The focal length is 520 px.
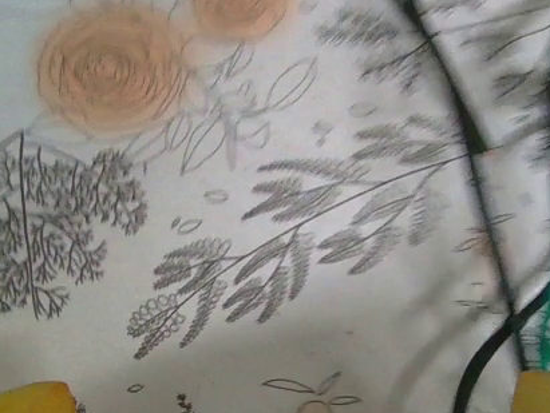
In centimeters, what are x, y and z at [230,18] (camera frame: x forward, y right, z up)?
(15.0, -1.3, 5.4)

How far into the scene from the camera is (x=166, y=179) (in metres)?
0.13

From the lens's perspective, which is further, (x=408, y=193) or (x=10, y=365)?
(x=408, y=193)

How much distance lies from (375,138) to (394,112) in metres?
0.01

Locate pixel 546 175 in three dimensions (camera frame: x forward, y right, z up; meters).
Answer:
(0.144, 0.076, 0.009)

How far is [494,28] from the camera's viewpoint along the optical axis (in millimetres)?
159

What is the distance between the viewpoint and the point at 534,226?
0.455 feet

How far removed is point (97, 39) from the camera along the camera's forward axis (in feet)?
0.47

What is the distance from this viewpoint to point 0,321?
11.8 cm

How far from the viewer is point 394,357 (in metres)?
0.12

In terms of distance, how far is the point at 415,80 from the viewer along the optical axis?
0.15 metres

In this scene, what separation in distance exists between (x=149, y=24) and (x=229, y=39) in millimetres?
23

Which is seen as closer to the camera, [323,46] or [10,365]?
[10,365]

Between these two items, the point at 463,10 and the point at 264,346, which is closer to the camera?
the point at 264,346

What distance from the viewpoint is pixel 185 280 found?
4.93 inches

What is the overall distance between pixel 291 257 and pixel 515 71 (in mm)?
90

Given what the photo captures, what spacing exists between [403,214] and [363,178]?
14 mm

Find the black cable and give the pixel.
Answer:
(479, 146)
